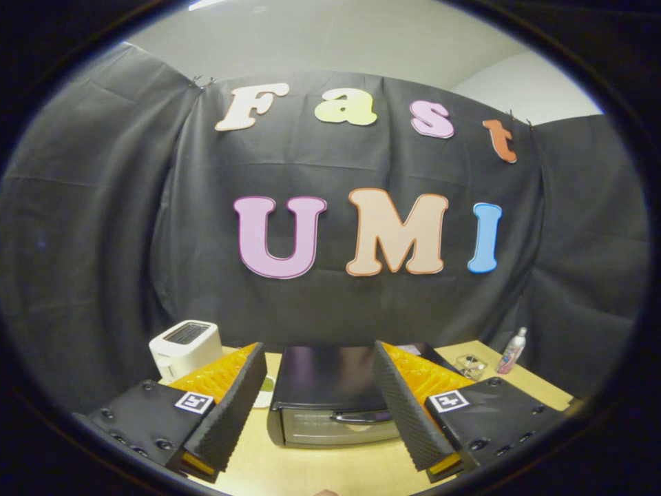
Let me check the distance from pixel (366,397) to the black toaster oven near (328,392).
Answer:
6.1 cm
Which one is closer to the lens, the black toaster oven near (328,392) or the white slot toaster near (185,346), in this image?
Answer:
The black toaster oven
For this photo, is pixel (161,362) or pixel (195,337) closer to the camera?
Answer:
Pixel (161,362)
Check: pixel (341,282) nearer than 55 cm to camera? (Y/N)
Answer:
N
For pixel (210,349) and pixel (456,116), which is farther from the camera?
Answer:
Pixel (456,116)
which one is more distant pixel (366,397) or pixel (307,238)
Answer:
Pixel (307,238)
